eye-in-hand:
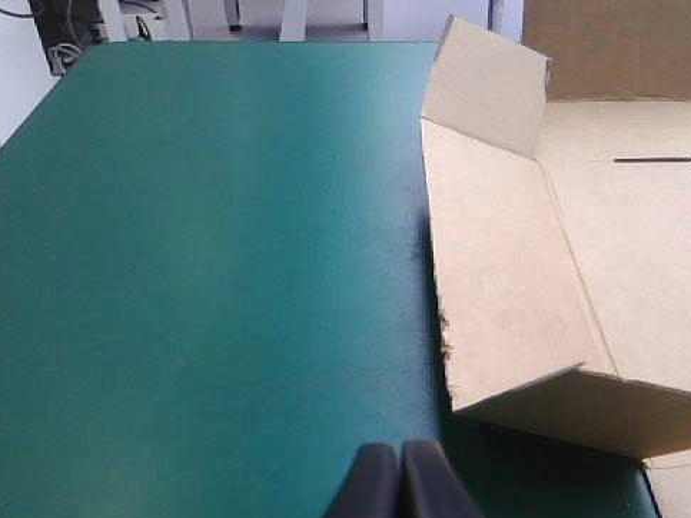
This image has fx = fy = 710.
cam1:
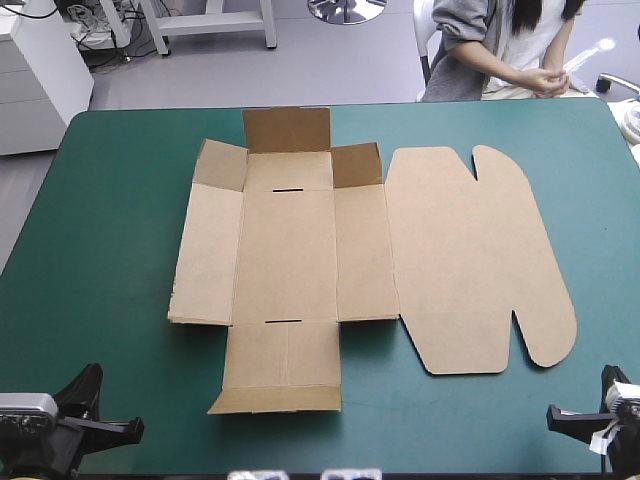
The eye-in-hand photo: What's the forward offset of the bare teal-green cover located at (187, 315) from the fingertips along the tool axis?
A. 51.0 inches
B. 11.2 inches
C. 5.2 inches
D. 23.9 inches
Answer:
B. 11.2 inches
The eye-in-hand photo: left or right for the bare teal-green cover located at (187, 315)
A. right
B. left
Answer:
B. left
